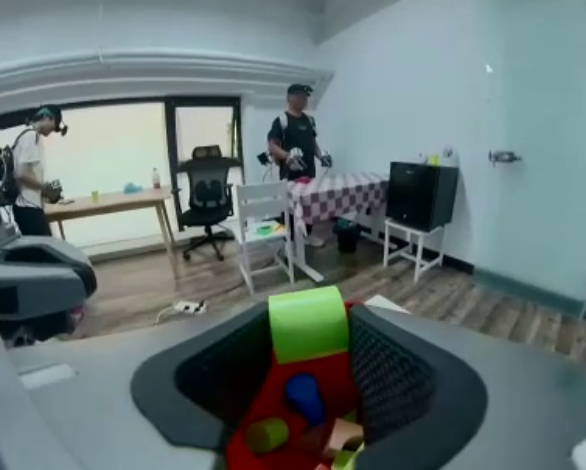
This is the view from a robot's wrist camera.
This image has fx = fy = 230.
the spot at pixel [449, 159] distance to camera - 1.57 metres
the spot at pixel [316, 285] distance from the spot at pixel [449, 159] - 1.50 metres
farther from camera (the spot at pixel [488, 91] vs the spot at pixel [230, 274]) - The spot at pixel [230, 274]
